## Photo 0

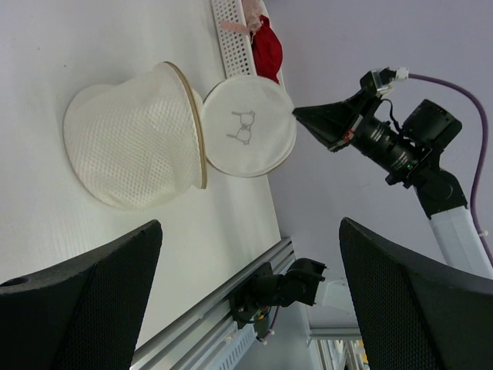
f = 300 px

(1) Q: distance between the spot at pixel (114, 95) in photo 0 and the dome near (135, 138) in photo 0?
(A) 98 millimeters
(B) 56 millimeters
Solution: B
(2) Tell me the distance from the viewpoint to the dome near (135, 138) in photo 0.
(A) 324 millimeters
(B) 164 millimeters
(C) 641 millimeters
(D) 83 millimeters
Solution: A
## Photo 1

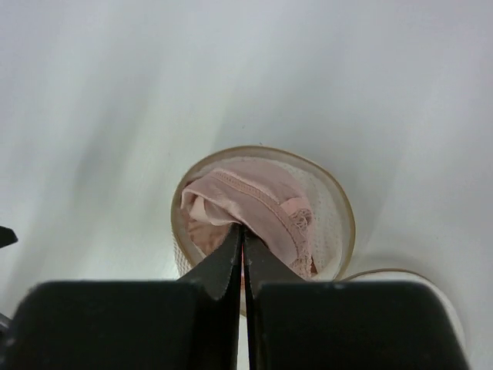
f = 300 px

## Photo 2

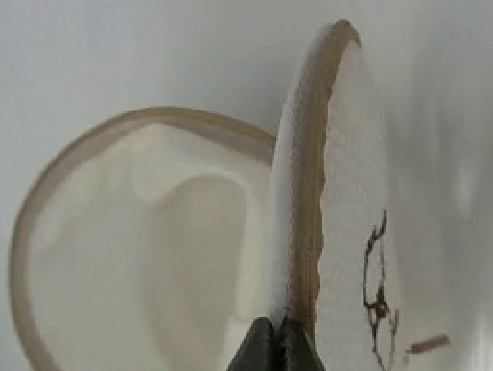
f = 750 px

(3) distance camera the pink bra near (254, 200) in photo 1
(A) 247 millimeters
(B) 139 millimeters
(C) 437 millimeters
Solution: B
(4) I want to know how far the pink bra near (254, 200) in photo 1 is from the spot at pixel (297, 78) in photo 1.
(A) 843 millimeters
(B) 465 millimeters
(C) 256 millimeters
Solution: C
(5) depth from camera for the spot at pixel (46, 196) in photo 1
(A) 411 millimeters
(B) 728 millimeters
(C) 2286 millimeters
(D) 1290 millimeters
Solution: A
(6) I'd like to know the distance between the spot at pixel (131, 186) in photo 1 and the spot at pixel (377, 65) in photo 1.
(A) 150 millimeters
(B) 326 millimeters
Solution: B
